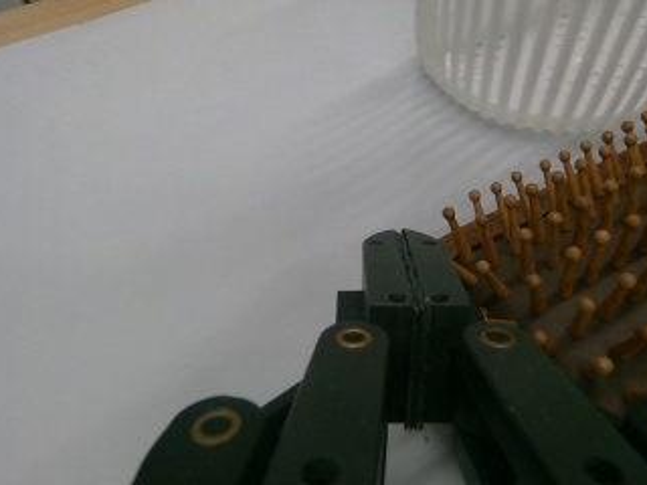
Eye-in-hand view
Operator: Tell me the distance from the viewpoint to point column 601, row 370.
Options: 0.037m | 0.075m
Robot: 0.075m
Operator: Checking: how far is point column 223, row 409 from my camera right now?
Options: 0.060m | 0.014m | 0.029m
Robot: 0.060m
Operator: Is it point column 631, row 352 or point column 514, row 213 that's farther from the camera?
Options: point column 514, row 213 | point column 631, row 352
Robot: point column 514, row 213
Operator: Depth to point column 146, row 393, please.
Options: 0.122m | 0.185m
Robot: 0.122m
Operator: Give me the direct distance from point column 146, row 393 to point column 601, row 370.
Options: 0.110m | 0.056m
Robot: 0.110m
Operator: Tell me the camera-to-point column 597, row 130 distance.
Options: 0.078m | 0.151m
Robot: 0.151m
